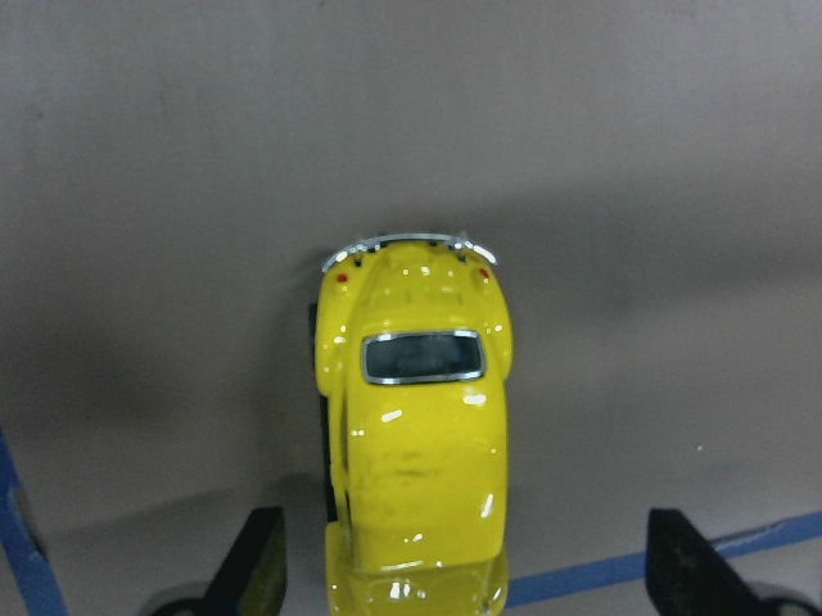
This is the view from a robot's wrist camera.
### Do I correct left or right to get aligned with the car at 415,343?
Left, I think.

